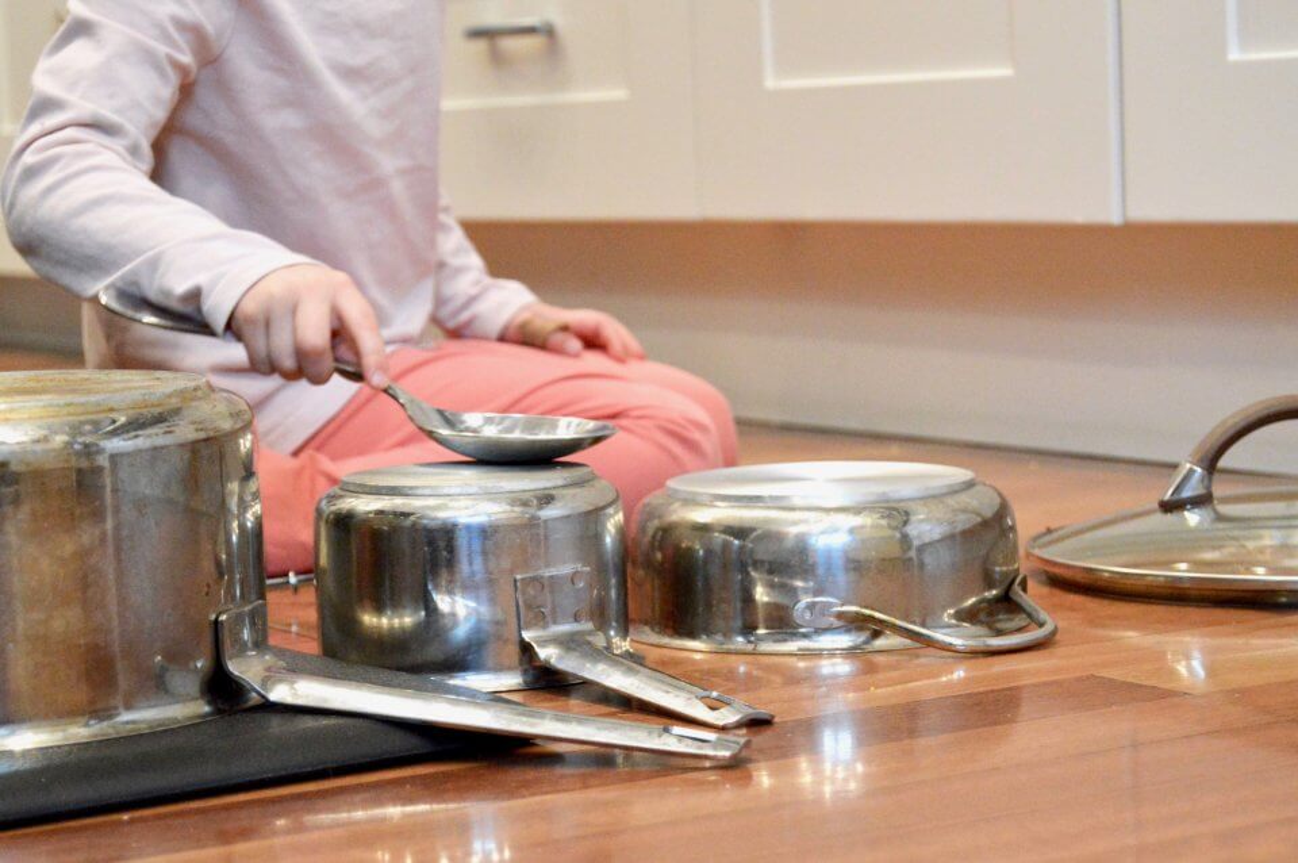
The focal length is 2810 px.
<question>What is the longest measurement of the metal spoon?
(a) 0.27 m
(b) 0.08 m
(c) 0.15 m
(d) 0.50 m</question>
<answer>(a) 0.27 m</answer>
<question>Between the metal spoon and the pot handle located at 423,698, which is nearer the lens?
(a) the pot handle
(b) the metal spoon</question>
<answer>(a) the pot handle</answer>
